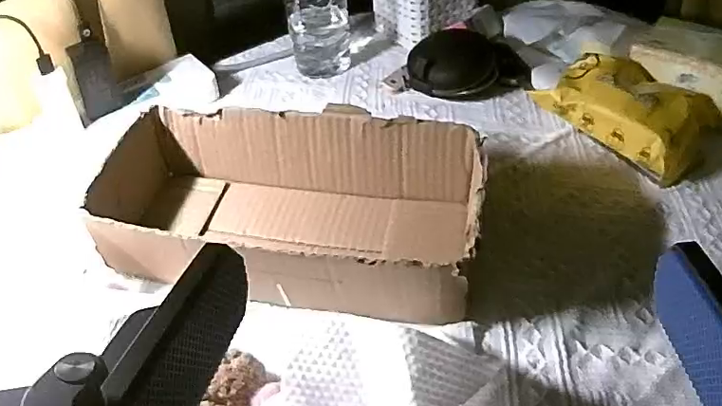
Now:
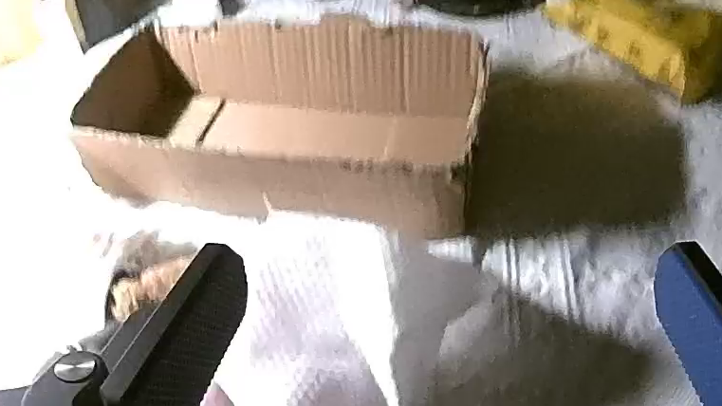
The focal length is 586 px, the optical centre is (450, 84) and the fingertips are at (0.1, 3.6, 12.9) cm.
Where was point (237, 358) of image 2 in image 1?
out of view
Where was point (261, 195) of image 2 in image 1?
[275, 285]
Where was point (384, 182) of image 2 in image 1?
[394, 274]
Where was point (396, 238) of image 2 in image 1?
[412, 331]
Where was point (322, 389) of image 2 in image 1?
out of view
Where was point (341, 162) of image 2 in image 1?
[354, 256]
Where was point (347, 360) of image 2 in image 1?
out of view
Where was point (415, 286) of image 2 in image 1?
[431, 375]
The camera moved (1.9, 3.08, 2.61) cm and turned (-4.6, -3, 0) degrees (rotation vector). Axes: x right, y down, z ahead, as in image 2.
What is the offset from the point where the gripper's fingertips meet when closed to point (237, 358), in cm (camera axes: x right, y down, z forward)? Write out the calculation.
In image 1: out of view, so can't triangulate
Depth by eye ~ 20.7 cm
Right of the camera ~ -8.6 cm
Down from the camera ~ 11.1 cm
From the fingertips = (right, down, depth) - fingertips = (-8.6, 11.1, 20.7) - (0.1, 3.6, 12.9) = (-8.7, 7.5, 7.8) cm
Between the fingers? no
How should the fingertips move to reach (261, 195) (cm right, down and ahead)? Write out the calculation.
In image 1: (275, 285)
Lens distortion: too large to triangulate
Depth by eye ~ 31.4 cm
Right of the camera ~ -10.7 cm
Down from the camera ~ 6.3 cm
From the fingertips = (right, down, depth) - fingertips = (-10.7, 6.3, 31.4) - (0.1, 3.6, 12.9) = (-10.8, 2.7, 18.5) cm
Between the fingers? no
